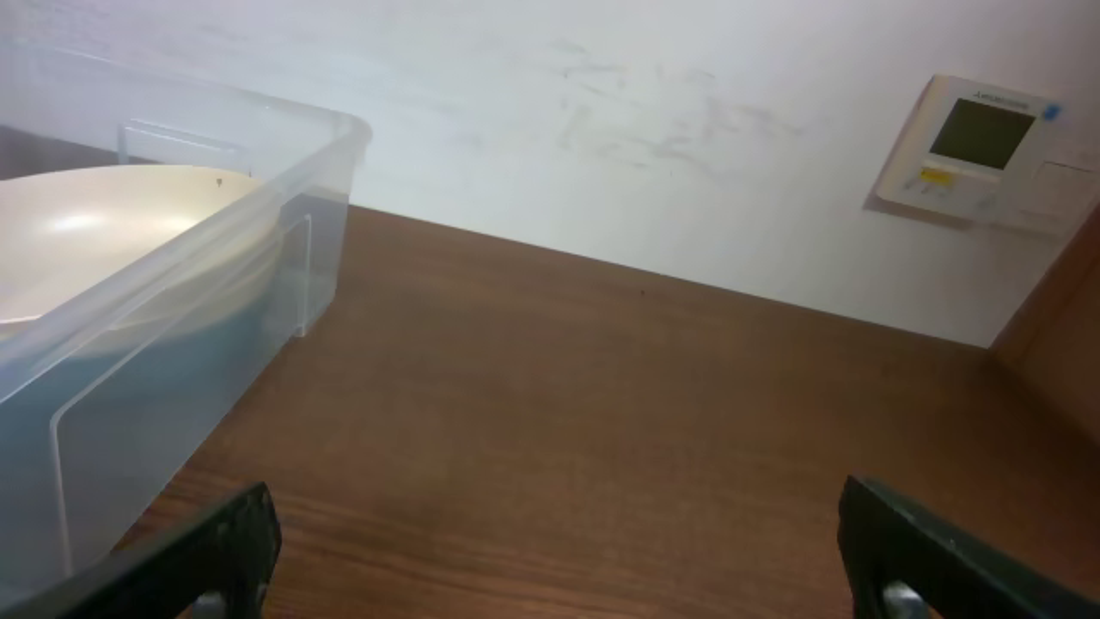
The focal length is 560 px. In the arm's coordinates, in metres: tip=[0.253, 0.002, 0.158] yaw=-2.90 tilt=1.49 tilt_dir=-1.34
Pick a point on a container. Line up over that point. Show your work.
Container: pixel (143, 329)
Going straight down, the gripper lands: below the image
Gap right in the image ≈ -0.144 m
Gap up in the image ≈ 0.114 m
Image right, in the arm's axes = (cos(yaw), sin(yaw)) = (cos(-2.90), sin(-2.90)) = (-0.971, -0.239)
Image up, in the arm's axes = (-sin(yaw), cos(yaw)) = (0.239, -0.971)
Move = gap right * image right + gap up * image up = -0.144 * (-0.971, -0.239) + 0.114 * (0.239, -0.971) = (0.167, -0.076) m
Goal = tip + move = (0.253, 0.002) + (0.167, -0.076) = (0.420, -0.074) m
Length of the move = sqrt(0.167^2 + (-0.076)^2) = 0.183 m
Lined up before the move (within 0.02 m)? 0.183 >= 0.02, so no
